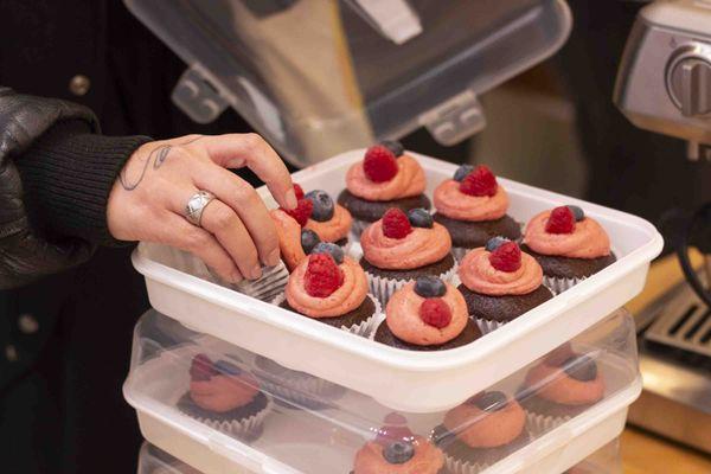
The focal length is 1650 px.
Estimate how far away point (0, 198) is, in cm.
111.2
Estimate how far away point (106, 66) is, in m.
1.39
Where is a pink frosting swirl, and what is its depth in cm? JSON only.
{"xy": [568, 242], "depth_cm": 118.1}
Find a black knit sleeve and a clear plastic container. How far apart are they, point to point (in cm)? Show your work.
Black knit sleeve: at (74, 179), depth ≈ 112.2 cm
Clear plastic container: at (385, 360), depth ≈ 99.2 cm
Gap in the image plane ≈ 23.8 cm
Depth gap = 112.2 − 99.2 = 13.0 cm
Straight-line distance = √(gap in the image plane² + depth gap²) = √(23.8² + 13.0²) = 27.1 cm
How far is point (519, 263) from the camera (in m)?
1.14
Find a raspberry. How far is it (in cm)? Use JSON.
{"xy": [322, 275], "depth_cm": 109.5}
